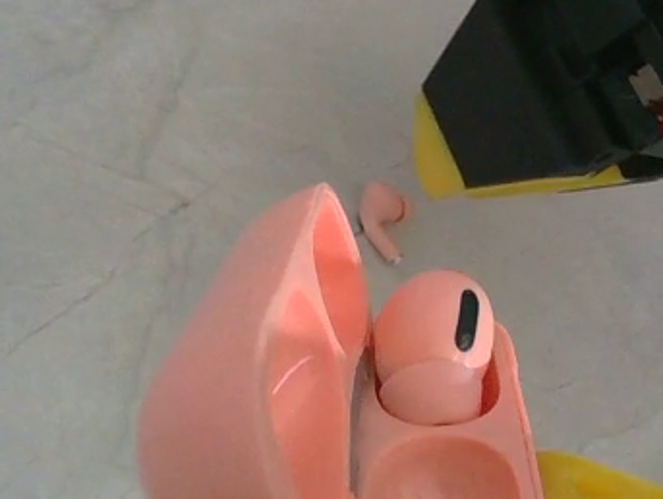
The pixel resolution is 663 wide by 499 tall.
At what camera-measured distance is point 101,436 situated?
0.743ft

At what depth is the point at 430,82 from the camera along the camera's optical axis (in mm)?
231

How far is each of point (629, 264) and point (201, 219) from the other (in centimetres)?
20.8

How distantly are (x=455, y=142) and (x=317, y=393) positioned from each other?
0.160 m

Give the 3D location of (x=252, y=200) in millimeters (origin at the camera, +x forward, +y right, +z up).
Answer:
(281, -28, 18)

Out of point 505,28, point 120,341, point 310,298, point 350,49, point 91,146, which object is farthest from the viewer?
point 350,49

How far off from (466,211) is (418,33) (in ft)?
0.319

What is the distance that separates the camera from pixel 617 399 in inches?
12.42

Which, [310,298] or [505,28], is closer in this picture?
[310,298]

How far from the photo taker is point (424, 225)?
0.310 metres

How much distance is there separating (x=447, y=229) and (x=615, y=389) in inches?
3.98

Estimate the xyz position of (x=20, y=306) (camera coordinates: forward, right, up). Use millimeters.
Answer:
(232, -89, -16)

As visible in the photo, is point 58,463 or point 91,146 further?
point 91,146

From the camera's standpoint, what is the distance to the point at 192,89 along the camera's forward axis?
0.952ft

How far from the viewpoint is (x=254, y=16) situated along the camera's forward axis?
320mm

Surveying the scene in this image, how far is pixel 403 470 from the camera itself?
0.080 m

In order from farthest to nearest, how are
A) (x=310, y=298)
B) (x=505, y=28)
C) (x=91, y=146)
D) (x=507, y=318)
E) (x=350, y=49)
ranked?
1. (x=350, y=49)
2. (x=507, y=318)
3. (x=91, y=146)
4. (x=505, y=28)
5. (x=310, y=298)

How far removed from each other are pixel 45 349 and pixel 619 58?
0.181 m

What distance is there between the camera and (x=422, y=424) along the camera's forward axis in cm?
8.6

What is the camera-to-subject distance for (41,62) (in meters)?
0.269

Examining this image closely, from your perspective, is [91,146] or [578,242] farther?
[578,242]

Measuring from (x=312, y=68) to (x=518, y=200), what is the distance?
0.110 metres

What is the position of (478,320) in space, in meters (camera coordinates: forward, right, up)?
(0.093, 0.018, -0.009)
